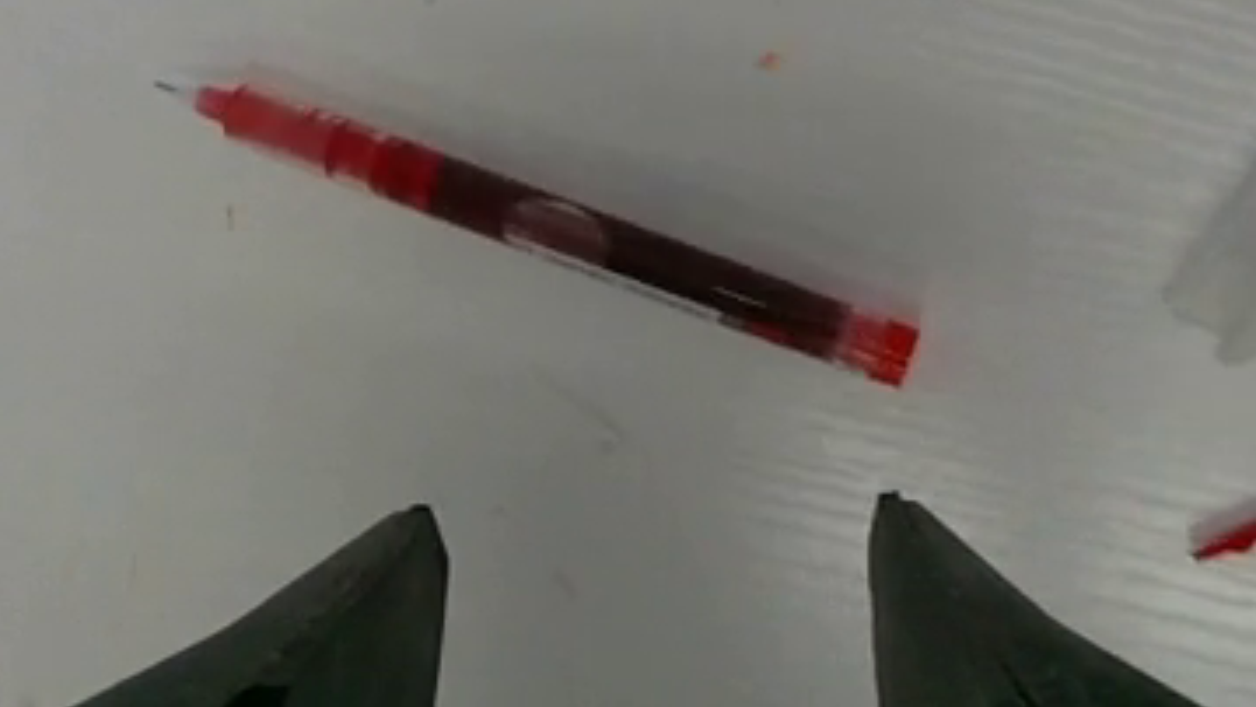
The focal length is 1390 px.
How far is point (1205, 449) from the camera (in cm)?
20.1
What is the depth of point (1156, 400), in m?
0.200
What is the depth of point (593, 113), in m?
0.205
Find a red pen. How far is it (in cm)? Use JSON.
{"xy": [760, 306], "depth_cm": 20.3}
